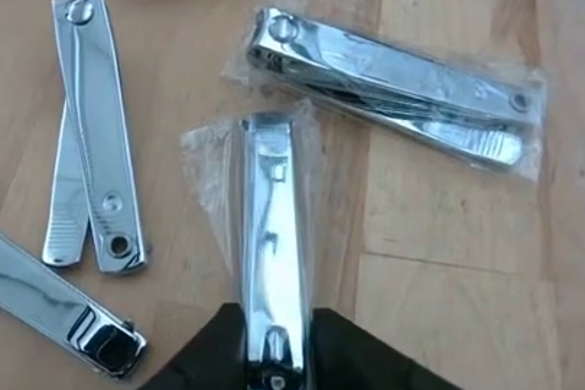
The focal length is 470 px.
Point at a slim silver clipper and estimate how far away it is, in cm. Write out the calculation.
Position in the image: (471, 113)
Endpoints: (248, 46), (533, 133)
Size in pixels = √((533 − 248)² + (133 − 46)²) = 298 px
Physical size ≈ 8.0 cm
Depth = focal length × physical size / size in pixels = 470 × 8.0 / 298 = 12.6 cm
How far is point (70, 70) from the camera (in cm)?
12.2
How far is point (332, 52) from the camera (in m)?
0.125
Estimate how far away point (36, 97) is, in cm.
12.8
